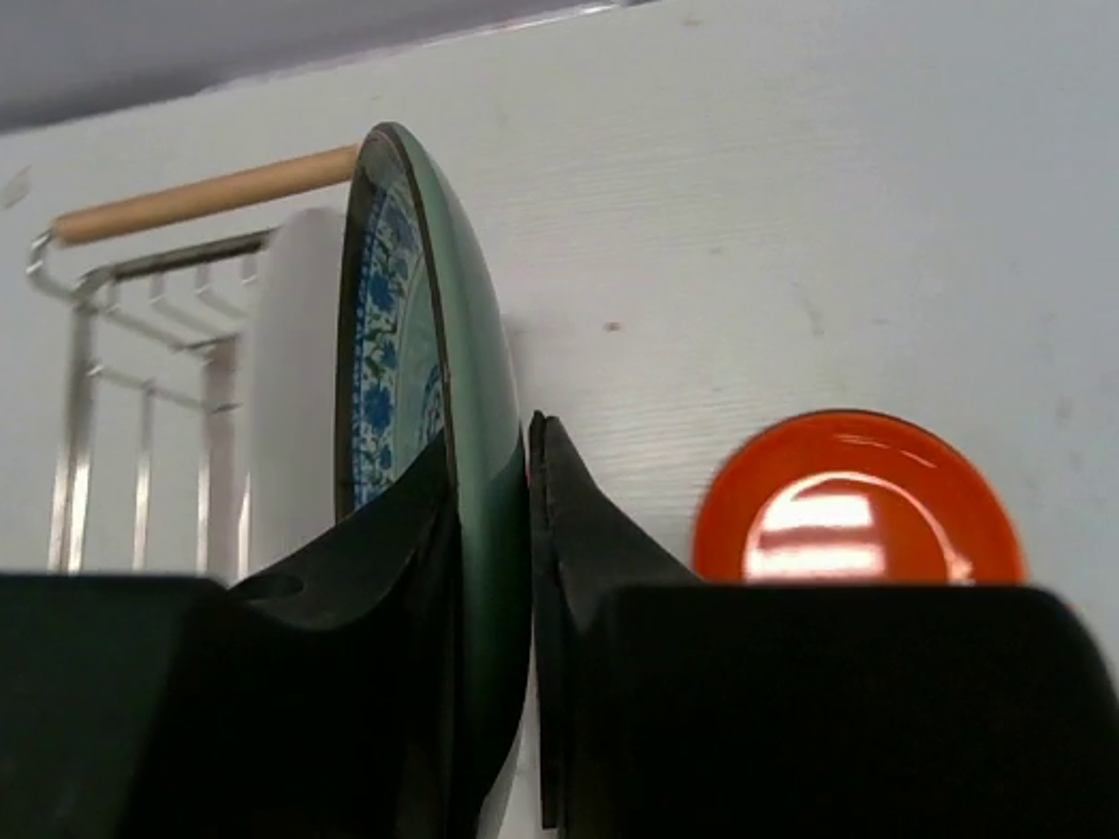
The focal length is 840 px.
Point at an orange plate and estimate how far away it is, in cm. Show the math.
Location: (838, 496)
Endpoints: (707, 496), (994, 496)
Size in pixels = 994 − 707 = 287 px
Actual size ≈ 13.3 cm
Depth = focal length × actual size ÷ size in pixels = 840 × 13.3 ÷ 287 = 38.9 cm
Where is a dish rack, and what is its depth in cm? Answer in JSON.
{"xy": [197, 329], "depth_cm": 54.9}
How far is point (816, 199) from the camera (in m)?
0.475
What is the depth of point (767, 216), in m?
0.480
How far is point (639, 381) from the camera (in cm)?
46.9
